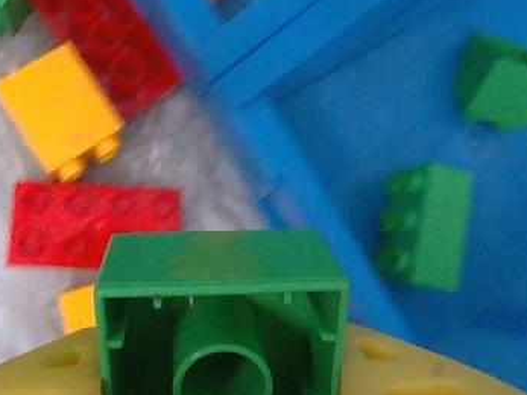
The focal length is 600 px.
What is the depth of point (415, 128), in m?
0.273
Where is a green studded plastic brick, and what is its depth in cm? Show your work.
Position in the image: (220, 324)
Opposite edges: (102, 364), (340, 364)
Span in pixels = 340 − 102 = 238 px
Real span ≈ 3.0 cm
Depth = focal length × real span / span in pixels = 600 × 3.0 / 238 = 7.6 cm
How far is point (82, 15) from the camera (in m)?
0.236
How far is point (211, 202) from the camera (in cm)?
25.1
